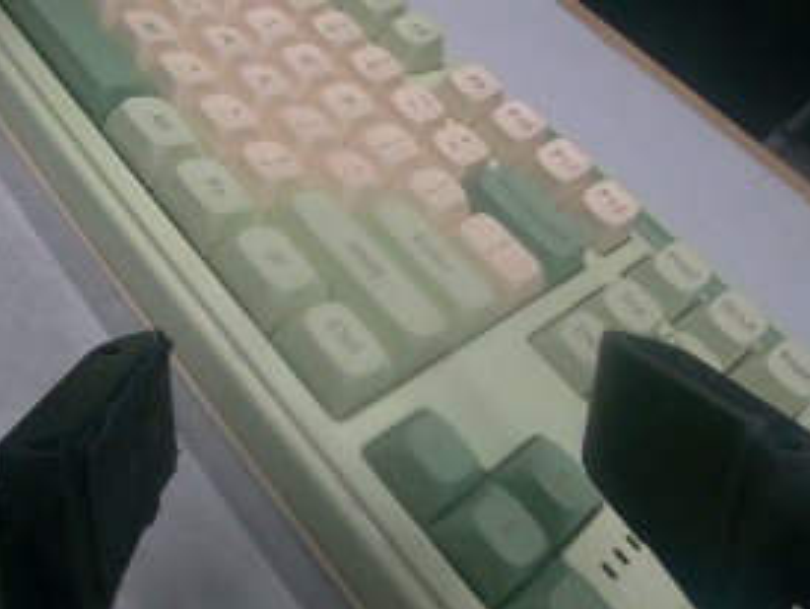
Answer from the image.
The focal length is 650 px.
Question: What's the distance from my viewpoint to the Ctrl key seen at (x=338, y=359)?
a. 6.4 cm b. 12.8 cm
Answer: b

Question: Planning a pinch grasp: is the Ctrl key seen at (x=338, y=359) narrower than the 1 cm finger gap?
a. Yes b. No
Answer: b

